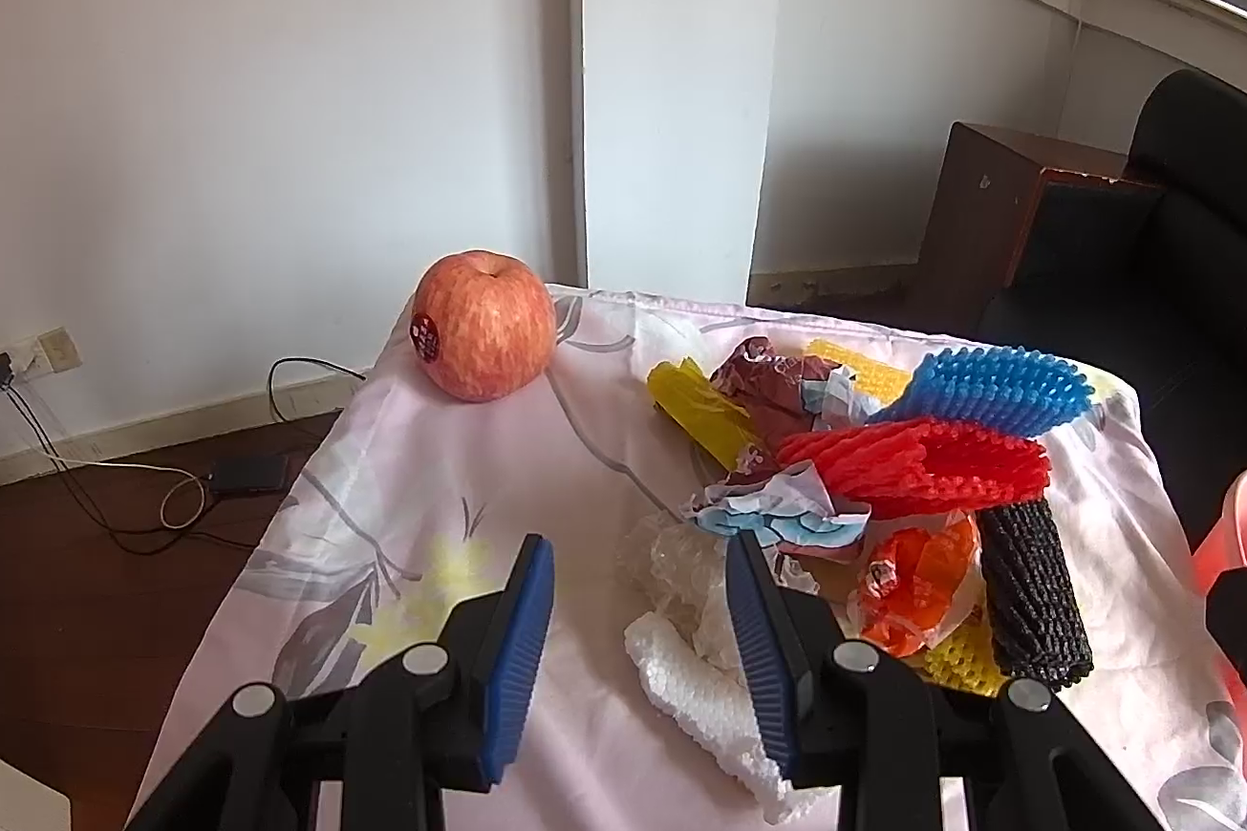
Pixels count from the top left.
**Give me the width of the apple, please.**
approx. 7.9 centimeters

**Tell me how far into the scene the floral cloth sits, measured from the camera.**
approx. 28.0 centimeters

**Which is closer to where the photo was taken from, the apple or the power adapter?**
the apple

